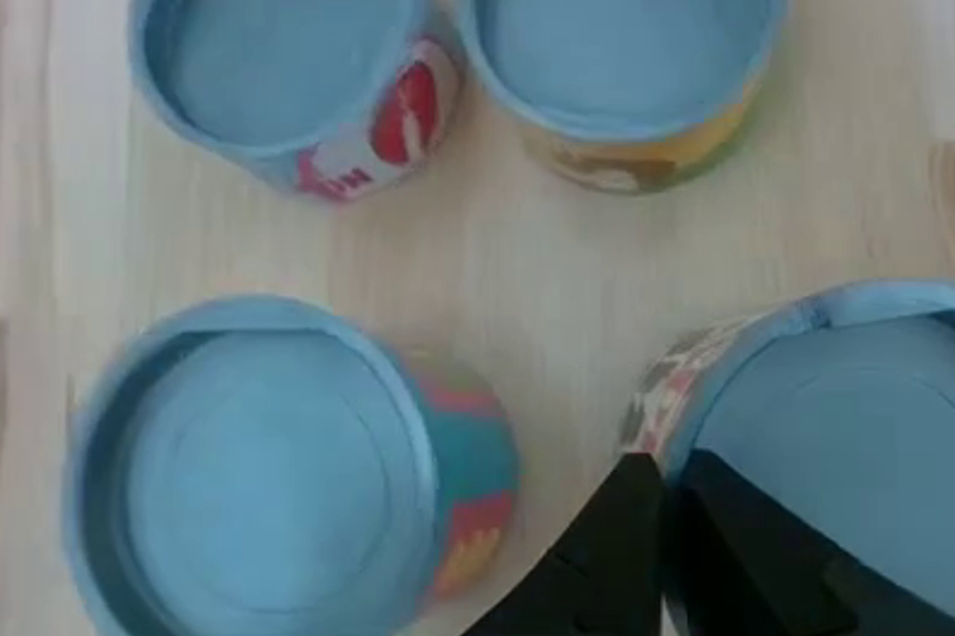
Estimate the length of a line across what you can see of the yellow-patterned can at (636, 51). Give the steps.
True span: about 6.0 cm
Edge pixels: (469, 51), (770, 51)
Apparent span = 770 - 469 = 301 px
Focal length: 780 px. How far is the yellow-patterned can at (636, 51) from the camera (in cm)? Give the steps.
Depth = focal length * true span / apparent span = 780 * 6.0 / 301 = 15.5 cm
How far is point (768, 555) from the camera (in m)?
0.074
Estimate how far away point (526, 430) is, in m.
0.216
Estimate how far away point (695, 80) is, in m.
0.156
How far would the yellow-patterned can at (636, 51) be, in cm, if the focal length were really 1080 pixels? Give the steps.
Depth = focal length * true span / apparent span = 1080 * 6.0 / 301 = 21.5 cm
